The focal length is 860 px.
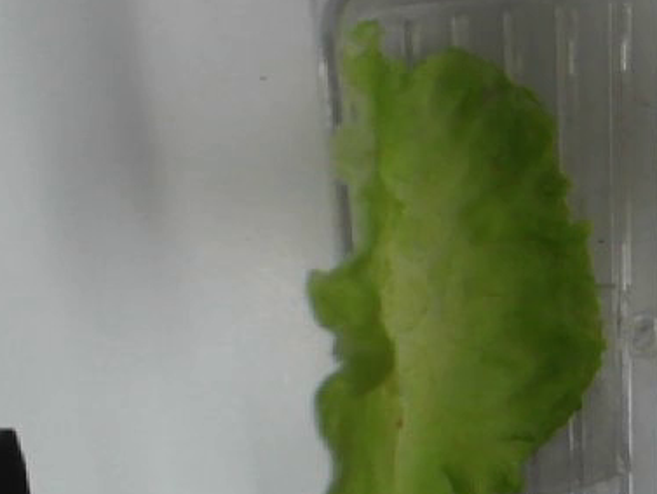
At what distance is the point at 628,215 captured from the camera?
0.623ft

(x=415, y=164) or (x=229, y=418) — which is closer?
(x=415, y=164)

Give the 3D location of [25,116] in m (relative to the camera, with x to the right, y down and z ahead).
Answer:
(-0.064, -0.028, 0.187)

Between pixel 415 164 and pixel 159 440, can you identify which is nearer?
pixel 415 164

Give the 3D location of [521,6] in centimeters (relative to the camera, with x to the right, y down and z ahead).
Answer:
(4.1, -5.0, 18.0)

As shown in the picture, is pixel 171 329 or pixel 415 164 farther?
pixel 171 329

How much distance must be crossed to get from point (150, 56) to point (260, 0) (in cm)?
2.6

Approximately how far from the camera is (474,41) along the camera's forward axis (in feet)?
0.59

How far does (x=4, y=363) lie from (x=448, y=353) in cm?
10.1

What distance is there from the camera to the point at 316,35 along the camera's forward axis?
0.596 ft

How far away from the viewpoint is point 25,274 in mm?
195

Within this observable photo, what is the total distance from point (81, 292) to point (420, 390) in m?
0.08

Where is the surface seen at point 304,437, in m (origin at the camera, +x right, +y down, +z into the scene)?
(-0.006, 0.045, 0.204)

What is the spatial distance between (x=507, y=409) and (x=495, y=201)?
4.4cm

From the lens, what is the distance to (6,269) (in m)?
0.20

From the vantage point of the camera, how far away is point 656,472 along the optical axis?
0.672 ft

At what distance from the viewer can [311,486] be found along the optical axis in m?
0.21

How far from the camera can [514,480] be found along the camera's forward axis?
191mm

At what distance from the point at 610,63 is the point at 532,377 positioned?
0.227 feet

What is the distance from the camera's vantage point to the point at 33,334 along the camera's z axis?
7.81 inches
